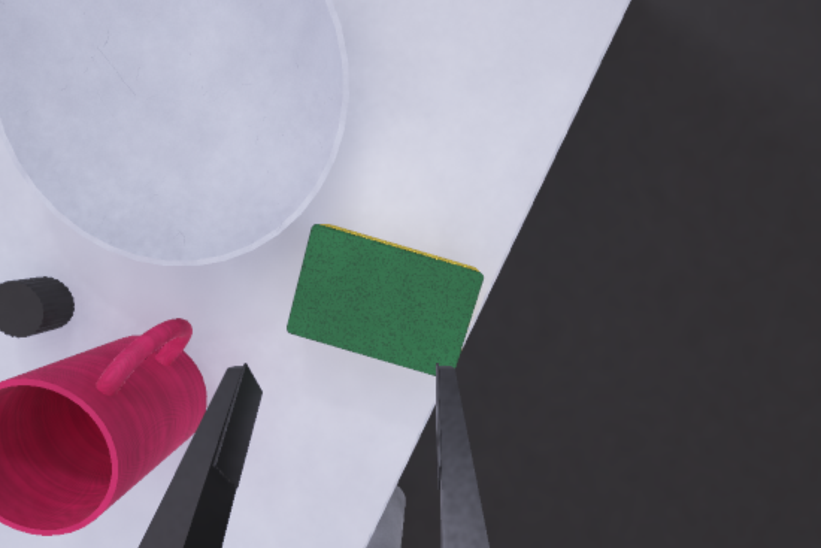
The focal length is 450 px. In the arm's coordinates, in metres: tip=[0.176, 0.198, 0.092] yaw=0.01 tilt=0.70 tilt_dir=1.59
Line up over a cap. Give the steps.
Cap: pixel (30, 306)
Spot straight below the gripper: (384, 310)
Gap right in the picture ≈ -0.203 m
Gap up in the picture ≈ 0.000 m
Picture right, in the arm's axes = (cos(yaw), sin(yaw)) = (cos(0.01), sin(0.01)) = (1.000, 0.010)
Picture up, in the arm's axes = (-sin(yaw), cos(yaw)) = (-0.010, 1.000)
Move = gap right × picture right + gap up × picture up = -0.203 × (1.000, 0.010) + 0.000 × (-0.010, 1.000) = (-0.203, -0.002) m
Goal = tip + move = (0.176, 0.198) + (-0.203, -0.002) = (-0.027, 0.196) m
Distance to move = √((-0.203)² + (-0.002)²) = 0.203 m
Already lined up (within 0.02 m)? 0.203 ≥ 0.02, so no
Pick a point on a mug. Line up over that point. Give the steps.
Mug: pixel (61, 448)
Spot straight below the gripper: (384, 310)
Gap right in the picture ≈ -0.186 m
Gap up in the picture ≈ -0.080 m
Picture right, in the arm's axes = (cos(yaw), sin(yaw)) = (cos(0.01), sin(0.01)) = (1.000, 0.010)
Picture up, in the arm's axes = (-sin(yaw), cos(yaw)) = (-0.010, 1.000)
Move = gap right × picture right + gap up × picture up = -0.186 × (1.000, 0.010) + (-0.080) × (-0.010, 1.000) = (-0.185, -0.082) m
Goal = tip + move = (0.176, 0.198) + (-0.185, -0.082) = (-0.009, 0.116) m
Distance to move = √((-0.185)² + (-0.082)²) = 0.202 m
Already lined up (within 0.02 m)? 0.202 ≥ 0.02, so no
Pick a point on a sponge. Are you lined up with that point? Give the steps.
Sponge: pixel (382, 299)
Spot straight below the gripper: (384, 310)
Gap right in the picture ≈ -0.001 m
Gap up in the picture ≈ 0.005 m
Picture right, in the arm's axes = (cos(yaw), sin(yaw)) = (cos(0.01), sin(0.01)) = (1.000, 0.010)
Picture up, in the arm's axes = (-sin(yaw), cos(yaw)) = (-0.010, 1.000)
Move = gap right × picture right + gap up × picture up = -0.001 × (1.000, 0.010) + 0.005 × (-0.010, 1.000) = (-0.001, 0.005) m
Goal = tip + move = (0.176, 0.198) + (-0.001, 0.005) = (0.175, 0.203) m
Distance to move = √((-0.001)² + 0.005²) = 0.005 m
Lined up (within 0.02 m)? 0.005 < 0.02, so yes
